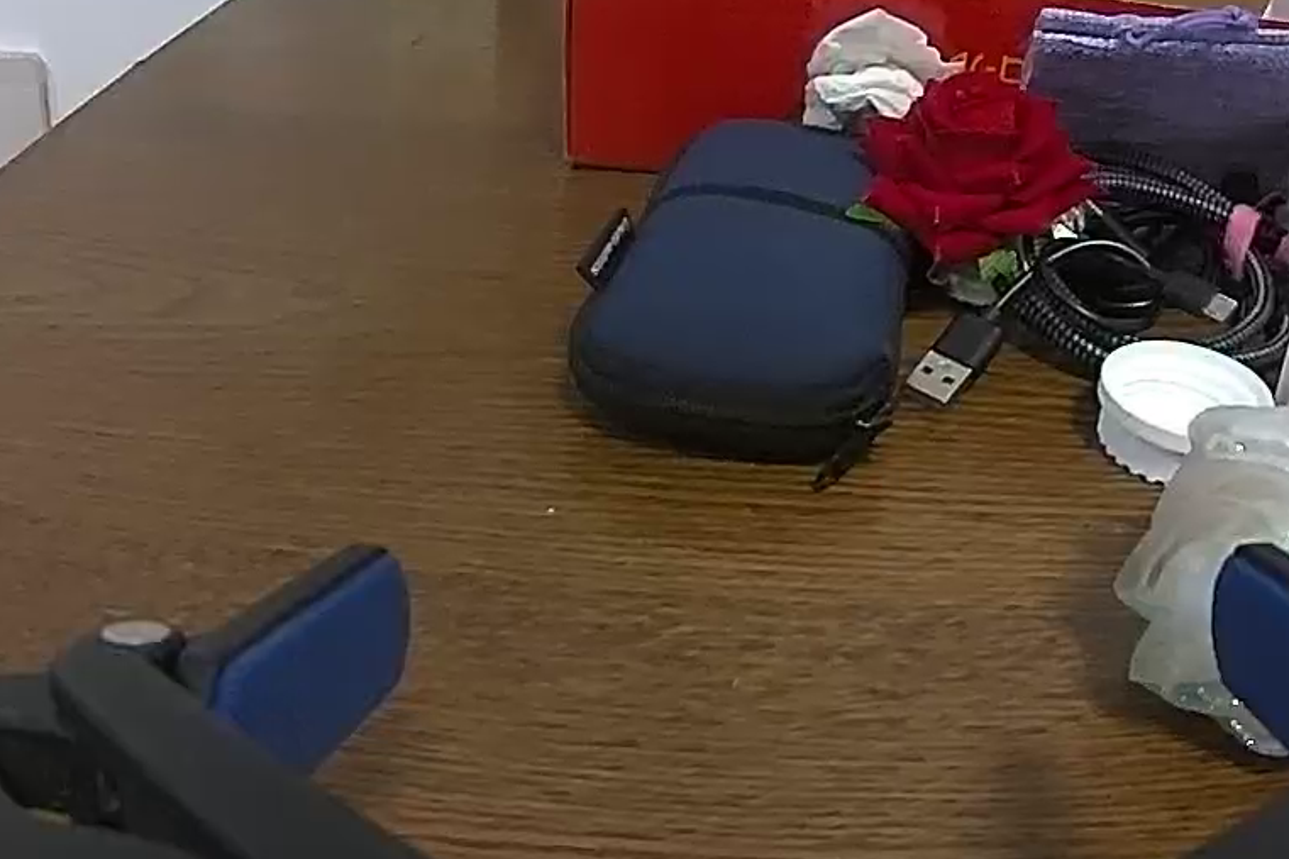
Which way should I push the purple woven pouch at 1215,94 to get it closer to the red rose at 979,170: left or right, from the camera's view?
Left

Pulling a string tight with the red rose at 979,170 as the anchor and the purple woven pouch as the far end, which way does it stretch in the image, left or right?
Right

